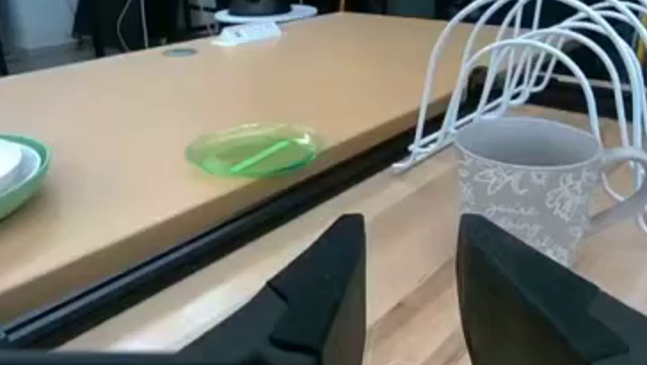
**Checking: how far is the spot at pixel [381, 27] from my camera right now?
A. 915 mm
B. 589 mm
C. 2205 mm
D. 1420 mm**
D. 1420 mm

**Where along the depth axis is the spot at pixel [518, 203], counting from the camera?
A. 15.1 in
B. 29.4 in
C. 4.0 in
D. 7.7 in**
A. 15.1 in

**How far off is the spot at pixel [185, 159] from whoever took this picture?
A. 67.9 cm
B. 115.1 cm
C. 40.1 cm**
A. 67.9 cm

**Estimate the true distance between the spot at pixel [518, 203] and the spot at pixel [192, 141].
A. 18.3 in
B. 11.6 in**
A. 18.3 in

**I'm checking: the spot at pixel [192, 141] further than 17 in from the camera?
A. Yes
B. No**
A. Yes

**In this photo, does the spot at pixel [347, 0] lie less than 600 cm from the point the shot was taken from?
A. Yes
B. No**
A. Yes

